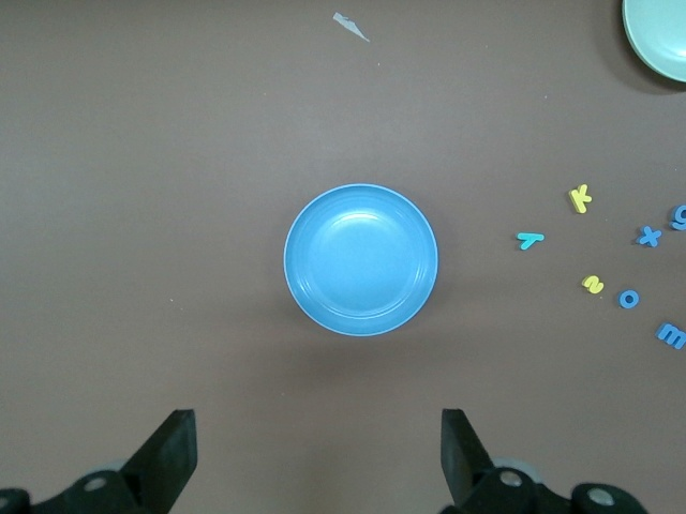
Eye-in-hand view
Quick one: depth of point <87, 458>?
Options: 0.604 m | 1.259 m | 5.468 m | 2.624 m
0.604 m
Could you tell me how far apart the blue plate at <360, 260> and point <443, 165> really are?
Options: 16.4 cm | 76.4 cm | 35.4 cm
16.4 cm
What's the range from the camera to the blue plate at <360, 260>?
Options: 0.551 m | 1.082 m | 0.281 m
0.551 m
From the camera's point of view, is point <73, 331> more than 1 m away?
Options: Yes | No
No
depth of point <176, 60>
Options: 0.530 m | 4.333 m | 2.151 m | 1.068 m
0.530 m
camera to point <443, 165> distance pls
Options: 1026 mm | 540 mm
540 mm
